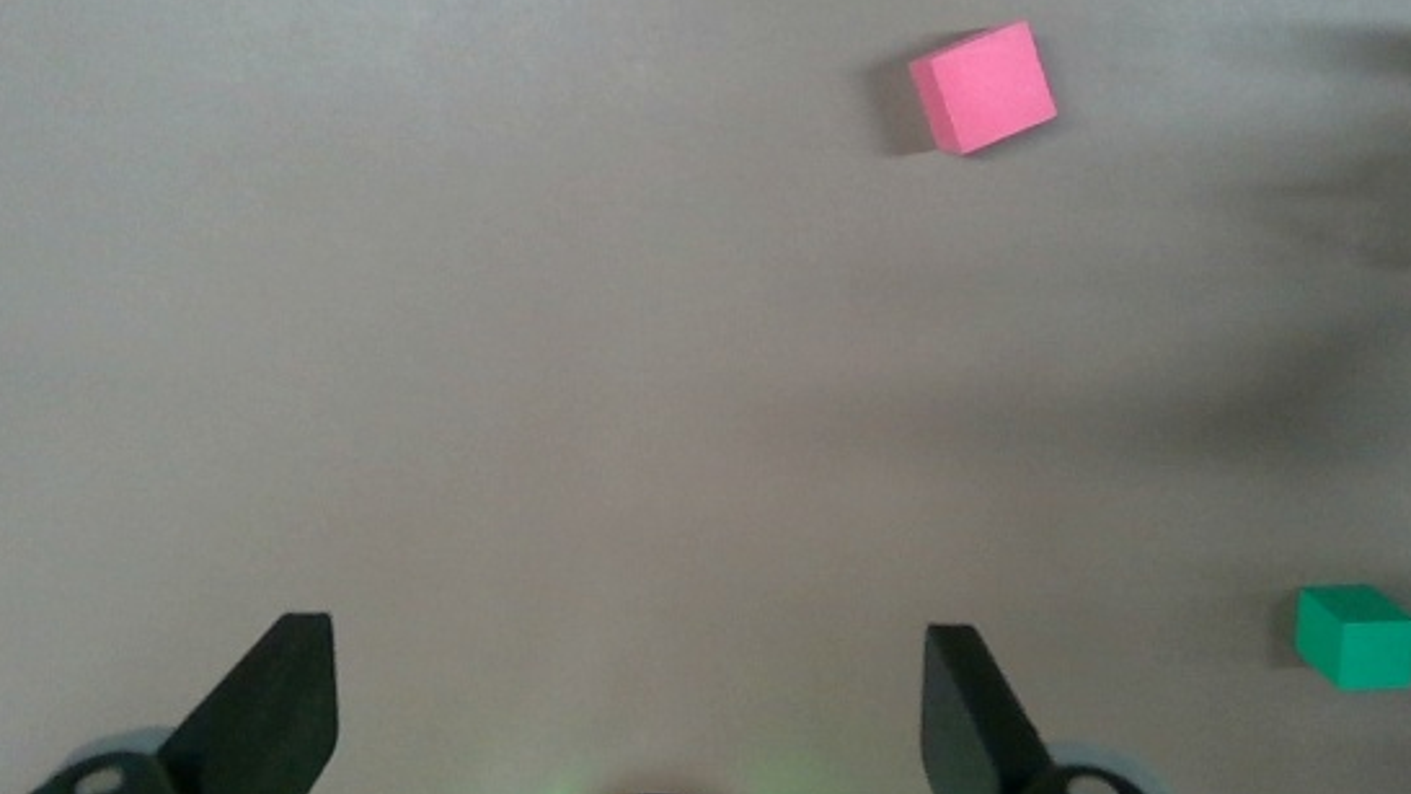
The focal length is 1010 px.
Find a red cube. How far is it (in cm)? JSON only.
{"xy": [983, 84], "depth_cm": 58.3}
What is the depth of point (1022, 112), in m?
0.584
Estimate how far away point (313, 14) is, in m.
0.635
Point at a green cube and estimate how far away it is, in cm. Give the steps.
Location: (1358, 637)
Endpoints: (1356, 585), (1356, 691)
Span in pixels = 691 - 585 = 106 px
Physical span ≈ 7.1 cm
Depth = focal length · physical span / span in pixels = 1010 · 7.1 / 106 = 67.7 cm
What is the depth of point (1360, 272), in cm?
65.9
